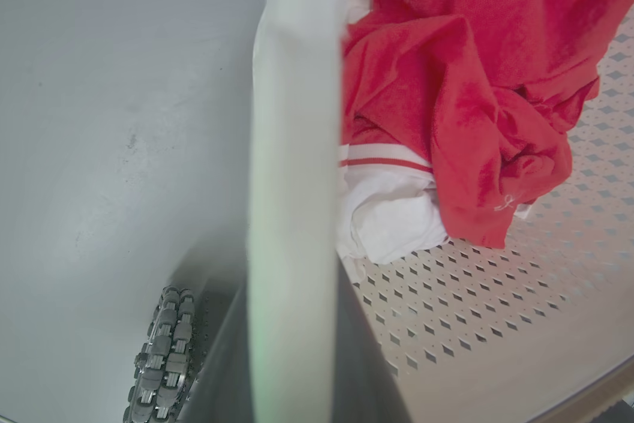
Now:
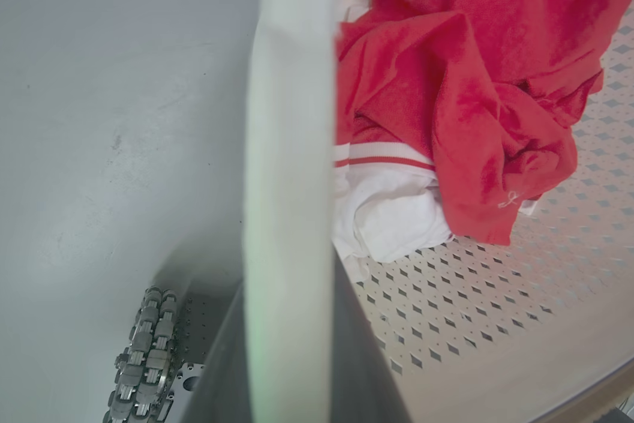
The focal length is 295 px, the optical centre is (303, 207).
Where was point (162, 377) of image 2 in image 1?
[181, 378]
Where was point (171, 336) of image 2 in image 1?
[190, 339]
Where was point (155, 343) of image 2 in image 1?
[174, 346]
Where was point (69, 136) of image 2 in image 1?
[84, 135]
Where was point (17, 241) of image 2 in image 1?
[35, 240]
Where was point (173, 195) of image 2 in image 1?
[188, 194]
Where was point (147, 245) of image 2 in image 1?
[163, 243]
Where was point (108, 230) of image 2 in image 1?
[125, 229]
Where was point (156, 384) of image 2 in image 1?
[176, 387]
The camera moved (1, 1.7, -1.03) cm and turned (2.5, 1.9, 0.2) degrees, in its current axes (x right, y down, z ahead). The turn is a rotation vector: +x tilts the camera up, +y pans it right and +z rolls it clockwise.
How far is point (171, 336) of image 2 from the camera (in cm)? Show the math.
Match in image 1: (190, 339)
Lens distortion: small
Without the rotation = (190, 339) rotated by (-2.5, -1.9, -0.2) degrees = (177, 357)
Parallax in y = 357 − 336 = 21 px
Pixels from centre = 357 − 207 = 150 px
Depth = (focal length × move down − pixels from centre × move ahead) / parallax = (295 × 1.7 − 150 × (-1.03)) / 21 = (501.5 − (-154.5)) / 21 = 656 / 21 = 31.2 cm
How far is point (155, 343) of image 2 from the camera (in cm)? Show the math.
Match in image 1: (174, 346)
Lens distortion: small
Without the rotation = (174, 346) rotated by (-2.5, -1.9, -0.2) degrees = (160, 365)
Parallax in y = 365 − 343 = 22 px
Pixels from centre = 365 − 207 = 158 px
Depth = (focal length × move down − pixels from centre × move ahead) / parallax = (295 × 1.7 − 158 × (-1.03)) / 22 = (501.5 − (-162.74)) / 22 = 664.24 / 22 = 30.2 cm
